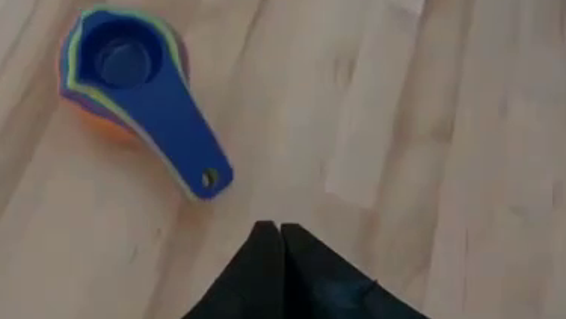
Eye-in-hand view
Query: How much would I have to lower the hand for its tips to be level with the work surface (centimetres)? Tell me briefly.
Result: The tool tip's height over the work surface is 23.3 centimeters.
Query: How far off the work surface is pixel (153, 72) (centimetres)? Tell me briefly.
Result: Measured up from the work surface, pixel (153, 72) is at 6.5 centimeters.
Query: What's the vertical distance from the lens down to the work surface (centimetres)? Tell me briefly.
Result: The camera is 34.0 centimeters above the work surface.
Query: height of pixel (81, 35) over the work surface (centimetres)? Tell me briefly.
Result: Pixel (81, 35) is 6.9 centimeters above the work surface.
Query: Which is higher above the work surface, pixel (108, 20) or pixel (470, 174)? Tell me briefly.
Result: The one that's higher is pixel (108, 20).
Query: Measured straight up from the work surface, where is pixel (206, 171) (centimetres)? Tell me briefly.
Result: Pixel (206, 171) is 6.0 centimeters above the work surface.
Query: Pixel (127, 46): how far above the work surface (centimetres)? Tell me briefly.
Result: Measured up from the work surface, pixel (127, 46) is at 6.0 centimeters.
